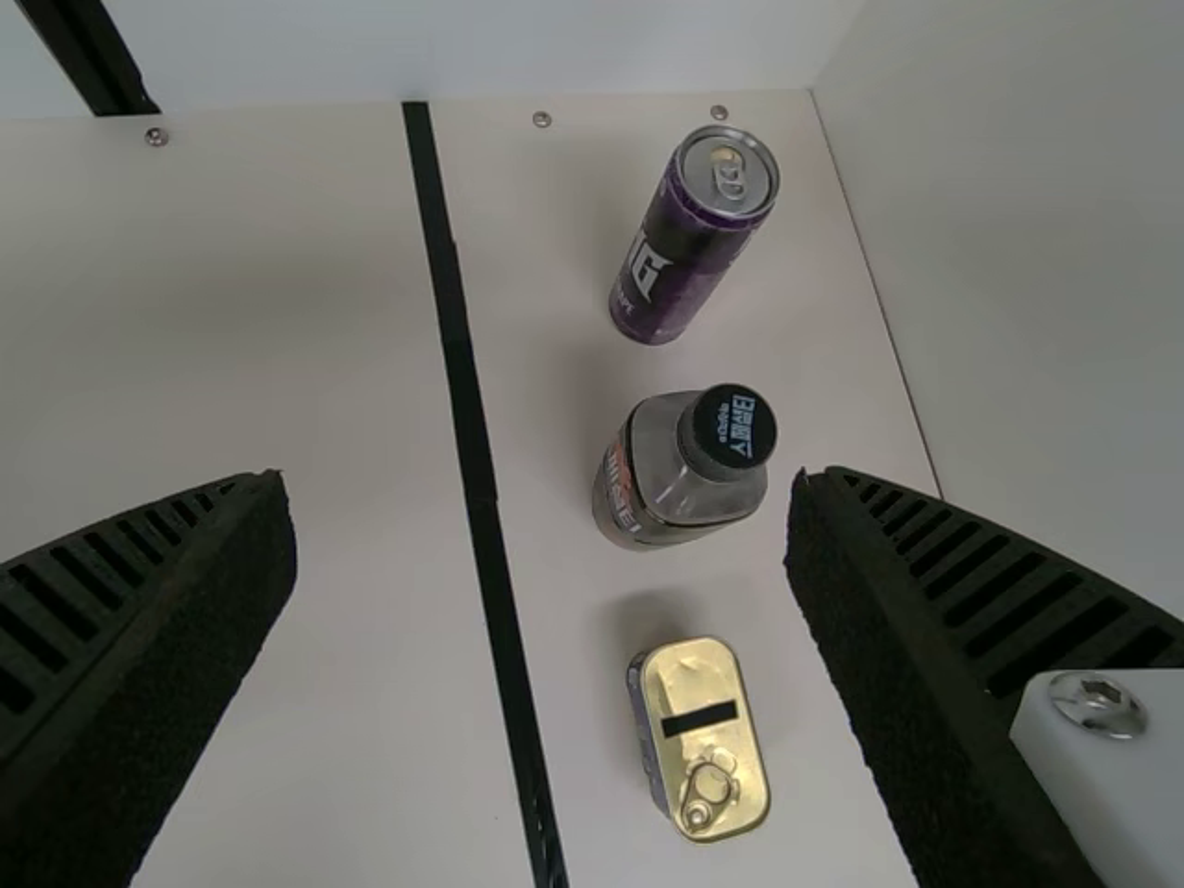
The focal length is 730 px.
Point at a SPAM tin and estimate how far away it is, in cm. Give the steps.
Pixel: (702, 739)
Edge pixels: (673, 643), (722, 838)
Size in pixels = sqrt((722 - 673)^2 + (838 - 643)^2) = 201 px
Actual size: about 10.0 cm
Depth = focal length * actual size / size in pixels = 730 * 10.0 / 201 = 36.3 cm
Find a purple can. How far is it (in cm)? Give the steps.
Pixel: (694, 230)
Edge pixels: (646, 214), (736, 258)
Size in pixels = sqrt((736 - 646)^2 + (258 - 214)^2) = 100 px
Actual size: about 5.3 cm
Depth = focal length * actual size / size in pixels = 730 * 5.3 / 100 = 38.7 cm
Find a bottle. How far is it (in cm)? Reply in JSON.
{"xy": [685, 465], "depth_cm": 32.2}
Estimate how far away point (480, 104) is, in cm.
52.2
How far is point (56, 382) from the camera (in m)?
0.41
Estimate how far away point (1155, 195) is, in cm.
34.2
